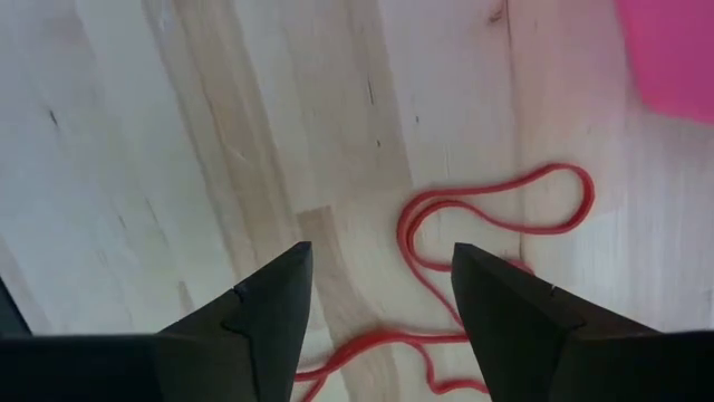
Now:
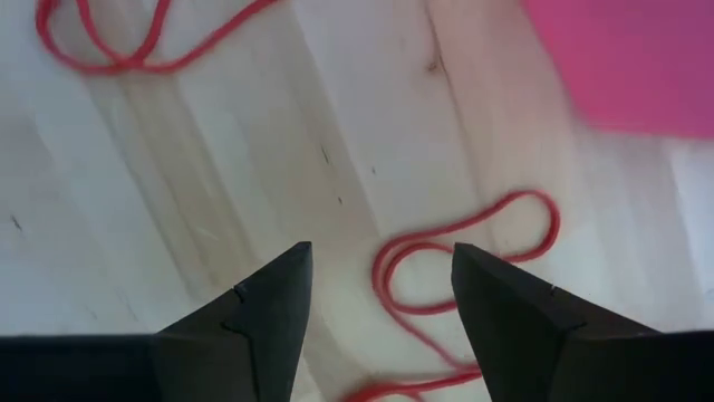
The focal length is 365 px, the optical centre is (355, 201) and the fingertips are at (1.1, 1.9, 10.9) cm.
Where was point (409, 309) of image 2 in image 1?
[429, 263]
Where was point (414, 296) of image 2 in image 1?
[435, 252]
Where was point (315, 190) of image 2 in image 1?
[354, 131]
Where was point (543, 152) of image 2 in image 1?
[591, 127]
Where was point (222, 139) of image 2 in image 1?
[269, 64]
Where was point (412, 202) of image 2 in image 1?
[449, 158]
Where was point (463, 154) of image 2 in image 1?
[510, 116]
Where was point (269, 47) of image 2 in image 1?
out of view
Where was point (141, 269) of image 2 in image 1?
[170, 183]
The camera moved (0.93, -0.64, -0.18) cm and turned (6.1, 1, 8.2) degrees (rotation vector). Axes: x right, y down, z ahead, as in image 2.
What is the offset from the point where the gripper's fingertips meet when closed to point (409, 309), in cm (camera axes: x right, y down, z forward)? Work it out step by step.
Same point in image 1: (429, 263)
Lens distortion: small
Without the rotation = (429, 263) rotated by (-6.1, -1, -8.2) degrees = (435, 292)
Disparity in x = 435 - 409 = 26 px
Pixels from centre = 435 - 355 = 80 px
Depth = (focal length · move right - pixels from centre · move ahead) / disparity = (365 · 0.93 - 80 · (-0.18)) / 26 = (339.45 - (-14.4)) / 26 = 353.85 / 26 = 13.6 cm
Right of the camera = (x - centre x) · depth / focal length = (409 - 355) · 13.6 / 365 = 2.0 cm
Down from the camera = (y - centre y) · depth / focal length = (309 - 201) · 13.6 / 365 = 4.0 cm
Offset = (right, down, depth) - fingertips = (2.0, 4.0, 13.6) - (1.1, 1.9, 10.9) = (0.9, 2.1, 2.7) cm
Between the fingers? no
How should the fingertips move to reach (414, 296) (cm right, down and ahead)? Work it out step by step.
Same point in image 1: (435, 252)
Lens distortion: small
Without the rotation = (435, 252) rotated by (-6.1, -1, -8.2) degrees = (439, 280)
Disparity in x = 439 - 414 = 25 px
Pixels from centre = 439 - 355 = 84 px
Depth = (focal length · move right - pixels from centre · move ahead) / disparity = (365 · 0.93 - 84 · (-0.18)) / 25 = (339.45 - (-15.12)) / 25 = 354.57 / 25 = 14.2 cm
Right of the camera = (x - centre x) · depth / focal length = (414 - 355) · 14.2 / 365 = 2.3 cm
Down from the camera = (y - centre y) · depth / focal length = (296 - 201) · 14.2 / 365 = 3.7 cm
Offset = (right, down, depth) - fingertips = (2.3, 3.7, 14.2) - (1.1, 1.9, 10.9) = (1.2, 1.8, 3.3) cm
Between the fingers? no
